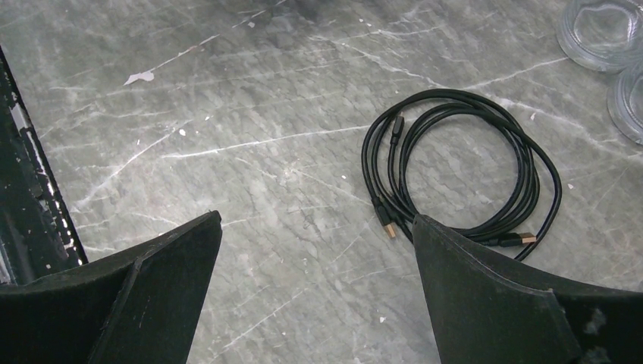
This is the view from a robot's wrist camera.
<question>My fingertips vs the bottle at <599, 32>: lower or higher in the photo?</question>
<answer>lower</answer>
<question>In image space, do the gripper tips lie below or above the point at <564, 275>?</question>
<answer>above</answer>
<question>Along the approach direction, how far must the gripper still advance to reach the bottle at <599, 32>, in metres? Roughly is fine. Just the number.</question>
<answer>0.26</answer>
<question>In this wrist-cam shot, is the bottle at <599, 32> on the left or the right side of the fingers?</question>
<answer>right</answer>
